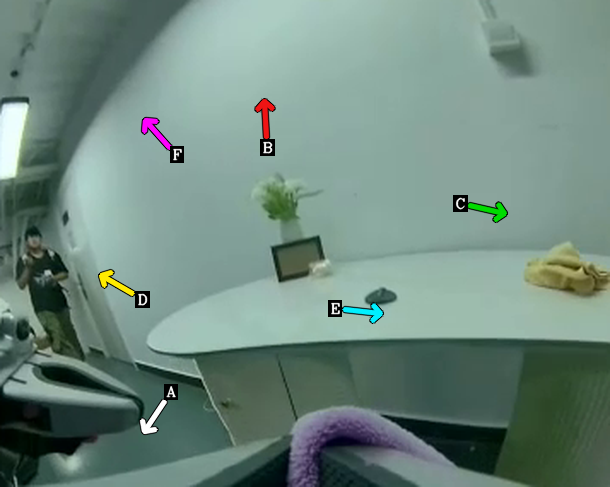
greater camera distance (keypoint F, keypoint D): Keypoint D.
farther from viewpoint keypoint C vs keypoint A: Keypoint A.
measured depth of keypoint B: 0.968 m.
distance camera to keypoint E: 0.366 m.
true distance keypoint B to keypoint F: 0.859 m.
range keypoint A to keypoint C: 2.020 m.
